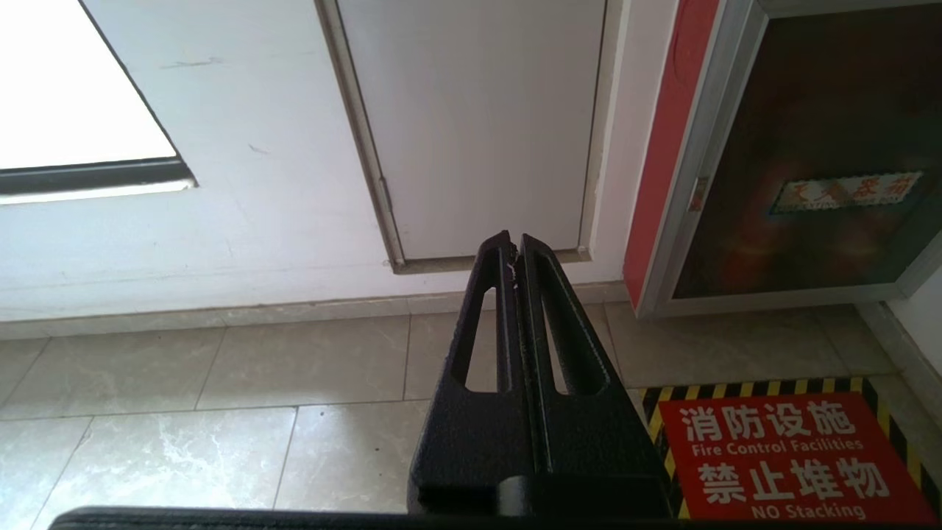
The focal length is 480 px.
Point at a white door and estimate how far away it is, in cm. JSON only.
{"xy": [472, 125], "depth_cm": 109.6}
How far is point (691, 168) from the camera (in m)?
0.93
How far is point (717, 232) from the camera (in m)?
1.06
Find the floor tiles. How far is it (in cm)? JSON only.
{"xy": [221, 418], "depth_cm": 134.1}
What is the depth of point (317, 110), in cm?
102.9
